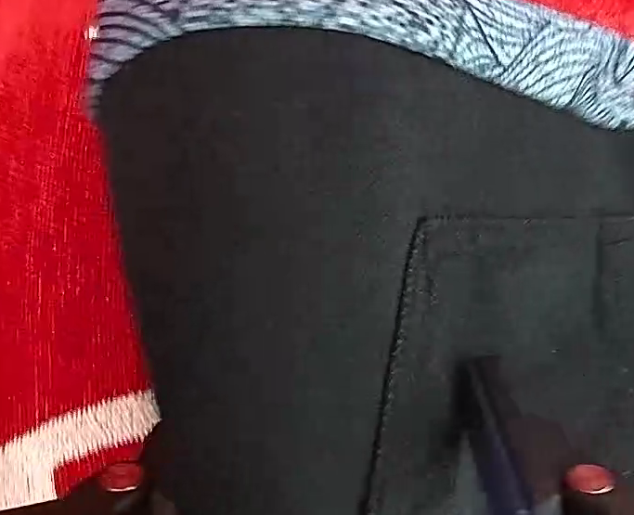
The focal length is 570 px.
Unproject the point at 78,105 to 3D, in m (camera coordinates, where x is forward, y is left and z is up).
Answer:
(0.167, 0.076, 0.047)

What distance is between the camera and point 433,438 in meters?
0.114

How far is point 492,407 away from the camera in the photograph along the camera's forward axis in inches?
4.12

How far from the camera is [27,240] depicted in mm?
158

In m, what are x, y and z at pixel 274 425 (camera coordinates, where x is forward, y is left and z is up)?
(0.104, 0.008, -0.031)

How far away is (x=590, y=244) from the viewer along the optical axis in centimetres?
14.8

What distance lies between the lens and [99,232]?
0.163m

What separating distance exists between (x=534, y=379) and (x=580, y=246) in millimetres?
41

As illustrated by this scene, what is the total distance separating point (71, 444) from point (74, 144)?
9.0cm

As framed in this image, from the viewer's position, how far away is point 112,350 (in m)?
0.157

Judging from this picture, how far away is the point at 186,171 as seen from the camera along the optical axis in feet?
0.365

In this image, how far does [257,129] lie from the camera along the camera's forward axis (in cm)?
11.3

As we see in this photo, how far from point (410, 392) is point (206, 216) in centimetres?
5.4

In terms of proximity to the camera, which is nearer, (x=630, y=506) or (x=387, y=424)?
(x=630, y=506)

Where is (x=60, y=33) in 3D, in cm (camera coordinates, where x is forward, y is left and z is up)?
(16.8, 8.7, 7.3)

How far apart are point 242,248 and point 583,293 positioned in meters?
0.094

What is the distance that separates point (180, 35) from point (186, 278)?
0.172 feet

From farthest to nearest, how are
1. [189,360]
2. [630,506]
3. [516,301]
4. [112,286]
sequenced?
[112,286] → [516,301] → [189,360] → [630,506]

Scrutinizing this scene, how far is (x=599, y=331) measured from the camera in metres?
0.145

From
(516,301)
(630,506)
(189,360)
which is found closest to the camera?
(630,506)

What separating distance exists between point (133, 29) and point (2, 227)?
0.263 ft

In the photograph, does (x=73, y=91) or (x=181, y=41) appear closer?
(x=181, y=41)

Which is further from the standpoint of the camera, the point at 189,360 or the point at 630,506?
the point at 189,360
